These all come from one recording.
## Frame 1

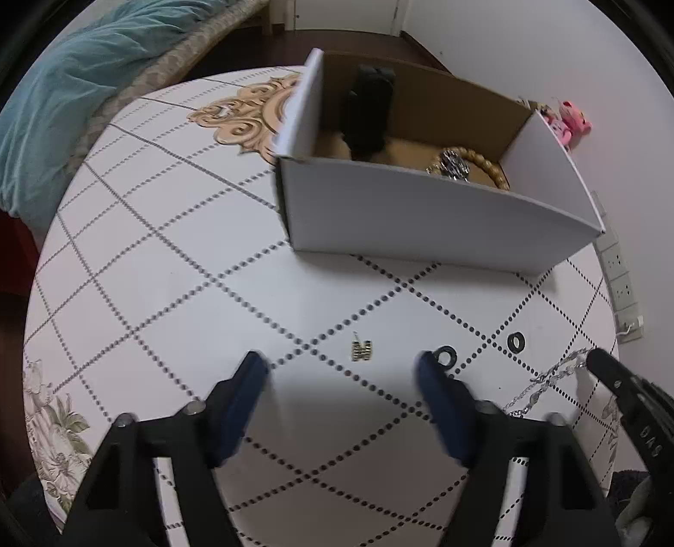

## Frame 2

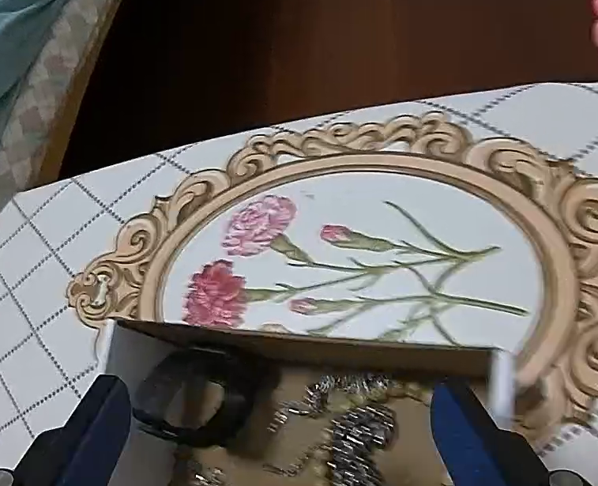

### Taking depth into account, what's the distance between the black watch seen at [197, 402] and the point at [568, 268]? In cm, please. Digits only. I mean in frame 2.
21.2

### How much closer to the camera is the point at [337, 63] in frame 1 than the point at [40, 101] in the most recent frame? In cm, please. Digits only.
38.1

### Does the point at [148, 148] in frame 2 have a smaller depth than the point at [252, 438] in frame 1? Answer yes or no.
no

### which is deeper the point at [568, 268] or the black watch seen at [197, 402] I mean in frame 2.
black watch seen at [197, 402]

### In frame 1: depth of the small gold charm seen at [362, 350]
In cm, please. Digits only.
12.8

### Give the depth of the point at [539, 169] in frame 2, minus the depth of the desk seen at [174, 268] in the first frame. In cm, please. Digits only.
10.4

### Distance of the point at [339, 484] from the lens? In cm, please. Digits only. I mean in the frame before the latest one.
9.9

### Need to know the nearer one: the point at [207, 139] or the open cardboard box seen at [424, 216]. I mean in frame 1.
open cardboard box seen at [424, 216]

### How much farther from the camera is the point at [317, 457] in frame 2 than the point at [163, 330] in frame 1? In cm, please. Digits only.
10.1

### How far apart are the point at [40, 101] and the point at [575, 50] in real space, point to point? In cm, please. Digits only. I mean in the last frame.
87.5

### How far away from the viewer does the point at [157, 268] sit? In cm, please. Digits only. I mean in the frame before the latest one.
13.5

